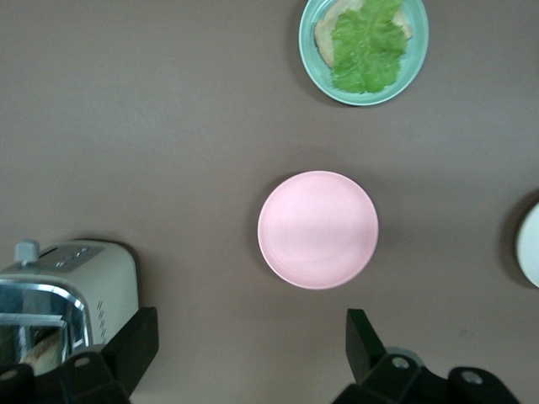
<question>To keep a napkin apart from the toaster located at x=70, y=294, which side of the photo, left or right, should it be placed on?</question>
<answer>right</answer>
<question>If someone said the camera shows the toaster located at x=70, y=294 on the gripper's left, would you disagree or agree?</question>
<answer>agree</answer>
